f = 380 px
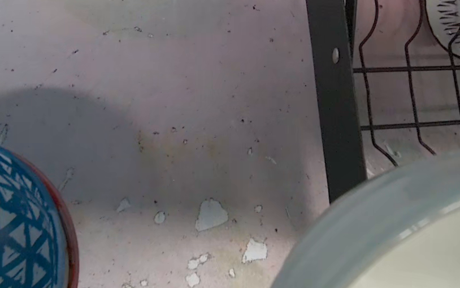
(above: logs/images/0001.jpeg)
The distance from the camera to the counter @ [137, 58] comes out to 25.7 cm.
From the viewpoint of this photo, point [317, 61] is 23.2 cm away.
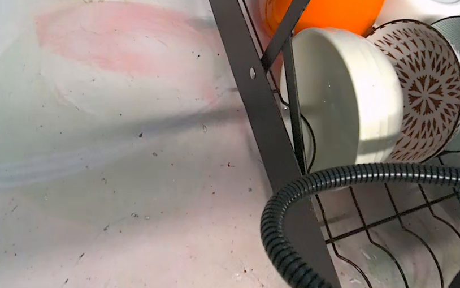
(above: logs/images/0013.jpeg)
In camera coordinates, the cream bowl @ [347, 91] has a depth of 23.6 cm.
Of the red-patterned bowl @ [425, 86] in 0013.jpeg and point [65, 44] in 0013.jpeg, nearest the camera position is the red-patterned bowl @ [425, 86] in 0013.jpeg.
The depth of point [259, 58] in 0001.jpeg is 26.7 cm.
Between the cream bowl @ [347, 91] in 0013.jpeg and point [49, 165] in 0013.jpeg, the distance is 21.8 cm.
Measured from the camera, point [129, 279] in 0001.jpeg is 23.4 cm away.
